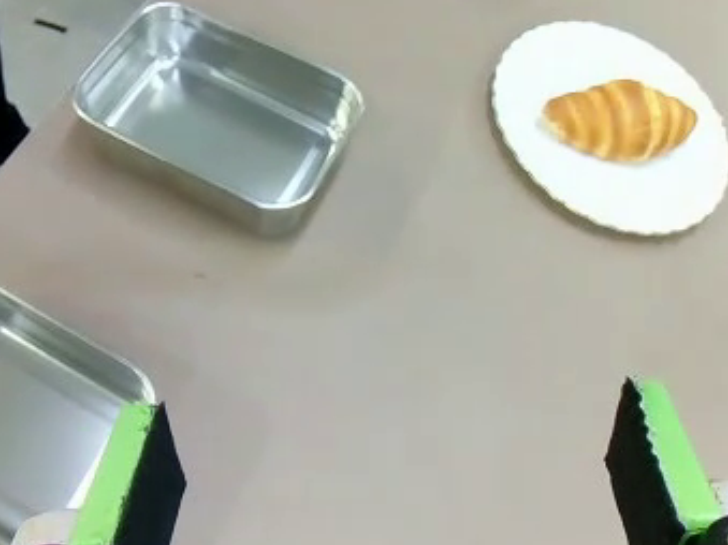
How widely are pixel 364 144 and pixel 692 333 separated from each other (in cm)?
29.5

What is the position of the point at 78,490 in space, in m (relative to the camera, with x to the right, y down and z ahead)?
(-0.171, 0.134, 0.439)

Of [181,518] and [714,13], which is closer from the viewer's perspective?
[181,518]

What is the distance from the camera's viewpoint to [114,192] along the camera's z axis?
53.3 centimetres

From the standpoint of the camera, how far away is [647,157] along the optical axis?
61.6 cm

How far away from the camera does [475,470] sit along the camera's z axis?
49.2cm

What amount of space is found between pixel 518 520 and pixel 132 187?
0.349 meters

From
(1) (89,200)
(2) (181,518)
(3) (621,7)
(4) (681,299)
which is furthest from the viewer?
(3) (621,7)

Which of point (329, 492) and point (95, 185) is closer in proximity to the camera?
point (329, 492)

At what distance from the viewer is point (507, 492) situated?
1.605ft

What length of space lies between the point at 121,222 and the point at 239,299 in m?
0.101

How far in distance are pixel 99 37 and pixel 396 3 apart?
1.270m

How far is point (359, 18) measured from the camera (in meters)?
0.653

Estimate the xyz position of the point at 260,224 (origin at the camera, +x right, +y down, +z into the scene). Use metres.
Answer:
(-0.068, -0.032, 0.514)

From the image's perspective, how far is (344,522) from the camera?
463mm

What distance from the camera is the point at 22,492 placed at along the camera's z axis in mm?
430

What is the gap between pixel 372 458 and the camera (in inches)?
19.08

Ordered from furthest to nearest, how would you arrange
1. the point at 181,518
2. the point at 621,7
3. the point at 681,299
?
the point at 621,7, the point at 681,299, the point at 181,518

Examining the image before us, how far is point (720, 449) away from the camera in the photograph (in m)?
0.529

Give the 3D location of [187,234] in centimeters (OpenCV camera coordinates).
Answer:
(-12.2, -2.5, 53.0)

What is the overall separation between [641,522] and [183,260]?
0.433m

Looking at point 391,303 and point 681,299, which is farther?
point 681,299

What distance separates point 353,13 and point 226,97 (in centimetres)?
15.0
